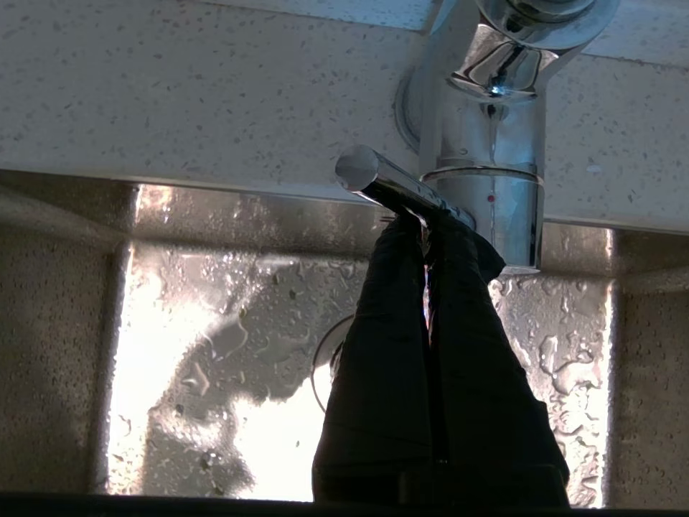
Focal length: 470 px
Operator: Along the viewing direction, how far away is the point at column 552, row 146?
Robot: 22.8 centimetres
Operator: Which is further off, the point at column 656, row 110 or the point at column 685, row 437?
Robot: The point at column 685, row 437
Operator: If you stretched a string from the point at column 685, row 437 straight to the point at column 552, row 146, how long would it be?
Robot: 29.0 centimetres
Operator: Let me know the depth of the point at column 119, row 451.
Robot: 43.4 centimetres
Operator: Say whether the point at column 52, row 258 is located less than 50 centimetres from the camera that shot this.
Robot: Yes
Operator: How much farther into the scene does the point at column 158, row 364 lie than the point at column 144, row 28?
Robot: 22.0 centimetres
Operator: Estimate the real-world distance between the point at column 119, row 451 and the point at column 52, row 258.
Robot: 20.5 centimetres
